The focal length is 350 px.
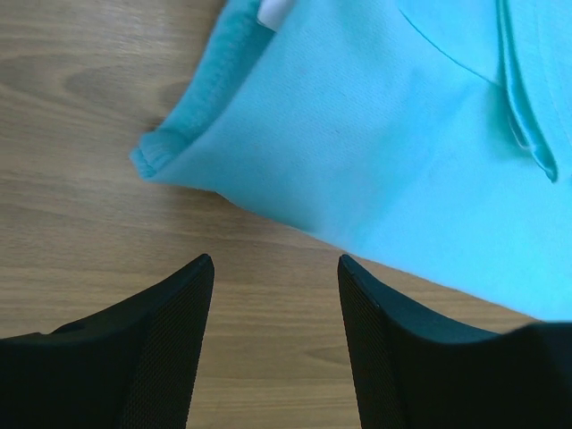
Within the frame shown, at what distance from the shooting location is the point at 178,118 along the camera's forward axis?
0.148 meters

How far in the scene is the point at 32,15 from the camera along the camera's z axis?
0.125 metres

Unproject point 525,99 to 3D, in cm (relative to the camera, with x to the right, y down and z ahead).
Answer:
(10.5, -5.3, 15.3)

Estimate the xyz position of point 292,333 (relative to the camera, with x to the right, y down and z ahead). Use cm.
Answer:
(0.3, 7.2, 21.8)

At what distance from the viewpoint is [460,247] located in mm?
209

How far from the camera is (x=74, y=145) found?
14.7 centimetres

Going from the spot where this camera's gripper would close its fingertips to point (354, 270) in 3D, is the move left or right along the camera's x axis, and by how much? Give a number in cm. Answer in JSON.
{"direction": "right", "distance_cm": 3.0}

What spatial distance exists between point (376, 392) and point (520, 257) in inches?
7.36

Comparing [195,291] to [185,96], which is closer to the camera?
[195,291]

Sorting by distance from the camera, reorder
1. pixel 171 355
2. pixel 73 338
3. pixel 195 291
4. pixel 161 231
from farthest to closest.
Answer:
pixel 161 231 > pixel 195 291 > pixel 171 355 > pixel 73 338

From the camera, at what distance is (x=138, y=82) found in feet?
0.462

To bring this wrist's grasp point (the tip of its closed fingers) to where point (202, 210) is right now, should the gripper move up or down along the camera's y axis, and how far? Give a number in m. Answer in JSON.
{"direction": "up", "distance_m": 0.023}

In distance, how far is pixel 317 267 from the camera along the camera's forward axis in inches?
7.80

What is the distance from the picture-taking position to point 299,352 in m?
0.227

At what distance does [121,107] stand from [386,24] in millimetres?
110

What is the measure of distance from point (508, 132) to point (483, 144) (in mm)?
11

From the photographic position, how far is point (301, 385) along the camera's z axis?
242 millimetres

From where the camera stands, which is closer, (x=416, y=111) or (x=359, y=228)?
(x=416, y=111)

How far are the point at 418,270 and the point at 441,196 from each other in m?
0.047

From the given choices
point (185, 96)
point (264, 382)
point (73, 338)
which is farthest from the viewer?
point (264, 382)

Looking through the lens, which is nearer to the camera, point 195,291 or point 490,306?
point 195,291

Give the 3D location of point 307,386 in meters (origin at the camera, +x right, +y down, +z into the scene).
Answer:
(0.013, 0.117, 0.244)

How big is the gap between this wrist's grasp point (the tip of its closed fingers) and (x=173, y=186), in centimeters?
5.9

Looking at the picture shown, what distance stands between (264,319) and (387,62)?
5.94 inches

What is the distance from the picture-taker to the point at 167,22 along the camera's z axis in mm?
133

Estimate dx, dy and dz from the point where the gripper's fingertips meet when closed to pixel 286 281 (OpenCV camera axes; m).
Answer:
(0.005, 0.017, 0.050)

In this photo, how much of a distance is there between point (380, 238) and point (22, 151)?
170 millimetres
